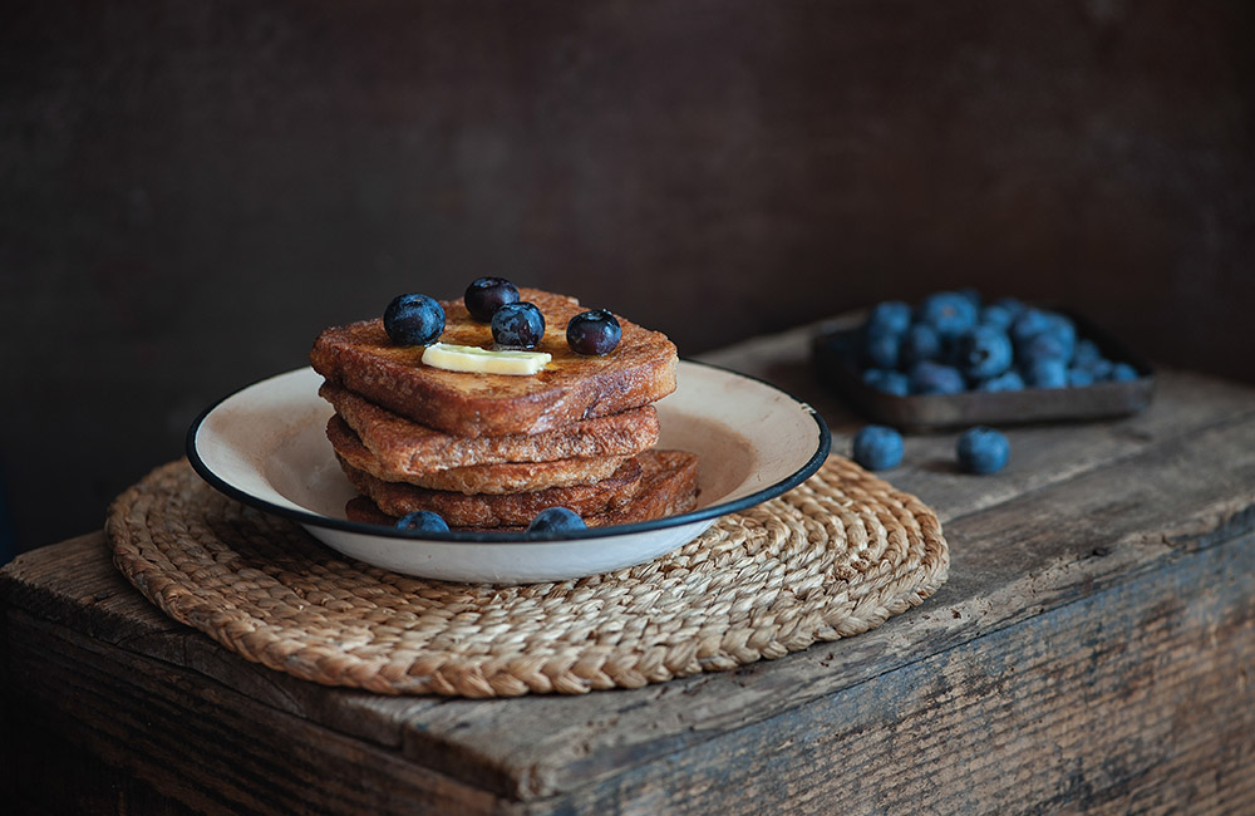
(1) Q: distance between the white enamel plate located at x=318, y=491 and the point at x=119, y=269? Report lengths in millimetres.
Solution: 417 mm.
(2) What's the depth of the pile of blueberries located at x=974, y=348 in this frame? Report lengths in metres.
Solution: 0.836 m.
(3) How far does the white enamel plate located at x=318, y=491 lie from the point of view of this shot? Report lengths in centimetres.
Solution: 67.1 cm.
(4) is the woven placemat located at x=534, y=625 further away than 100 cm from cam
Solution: No.
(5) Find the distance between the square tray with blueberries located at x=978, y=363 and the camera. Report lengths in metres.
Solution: 0.834 m.
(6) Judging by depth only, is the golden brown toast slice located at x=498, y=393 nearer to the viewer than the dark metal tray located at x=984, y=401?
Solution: Yes.
